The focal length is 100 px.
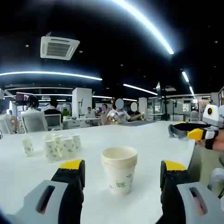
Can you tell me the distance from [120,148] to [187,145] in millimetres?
424

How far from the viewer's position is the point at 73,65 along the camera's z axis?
3.20 meters

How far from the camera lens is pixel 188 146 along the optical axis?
0.37 meters

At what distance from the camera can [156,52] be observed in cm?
231.2

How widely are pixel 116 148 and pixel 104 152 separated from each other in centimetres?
3.3

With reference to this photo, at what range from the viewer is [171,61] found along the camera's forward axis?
8.611 feet

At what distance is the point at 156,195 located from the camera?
0.459ft

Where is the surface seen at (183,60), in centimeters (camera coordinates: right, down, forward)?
(229.5, -178.7, 232.0)

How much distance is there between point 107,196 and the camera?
157mm

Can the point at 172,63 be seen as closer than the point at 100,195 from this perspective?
No

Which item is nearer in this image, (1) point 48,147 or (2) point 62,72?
(1) point 48,147

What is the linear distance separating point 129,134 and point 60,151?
54.9 cm

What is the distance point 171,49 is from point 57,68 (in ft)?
12.80

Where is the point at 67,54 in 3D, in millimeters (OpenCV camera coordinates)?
(-1224, -1501, 2115)

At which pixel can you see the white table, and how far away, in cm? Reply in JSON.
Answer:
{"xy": [154, 140], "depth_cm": 56.7}

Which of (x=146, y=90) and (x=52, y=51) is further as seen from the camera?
(x=146, y=90)

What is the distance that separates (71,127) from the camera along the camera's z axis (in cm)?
259.2

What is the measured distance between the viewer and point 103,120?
1.92 meters
